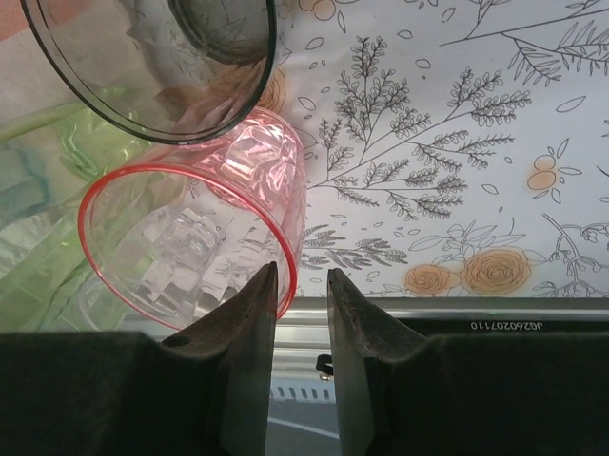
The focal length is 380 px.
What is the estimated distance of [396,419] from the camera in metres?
0.051

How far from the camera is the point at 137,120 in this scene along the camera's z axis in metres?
0.126

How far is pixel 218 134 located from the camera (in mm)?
118

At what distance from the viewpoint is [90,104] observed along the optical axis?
0.118 m

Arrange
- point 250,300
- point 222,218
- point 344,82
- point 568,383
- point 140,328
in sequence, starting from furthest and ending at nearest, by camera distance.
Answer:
point 140,328 > point 222,218 > point 344,82 > point 250,300 > point 568,383

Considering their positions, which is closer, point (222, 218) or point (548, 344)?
point (548, 344)

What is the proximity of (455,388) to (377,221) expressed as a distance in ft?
0.632

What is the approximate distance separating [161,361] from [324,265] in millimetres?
212

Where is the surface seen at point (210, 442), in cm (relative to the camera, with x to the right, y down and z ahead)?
(-1.6, 3.5, 6.1)

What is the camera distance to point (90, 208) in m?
0.126

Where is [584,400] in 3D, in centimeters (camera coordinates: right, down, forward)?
(2.4, 1.5, 3.2)

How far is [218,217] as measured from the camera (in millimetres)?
204

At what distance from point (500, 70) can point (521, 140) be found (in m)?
0.037

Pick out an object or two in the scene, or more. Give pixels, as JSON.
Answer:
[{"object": "pink glass", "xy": [190, 237]}]

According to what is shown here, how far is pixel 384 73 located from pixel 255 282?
0.378ft

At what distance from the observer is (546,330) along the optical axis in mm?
247

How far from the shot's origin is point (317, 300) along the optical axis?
273 mm

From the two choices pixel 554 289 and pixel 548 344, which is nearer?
pixel 548 344
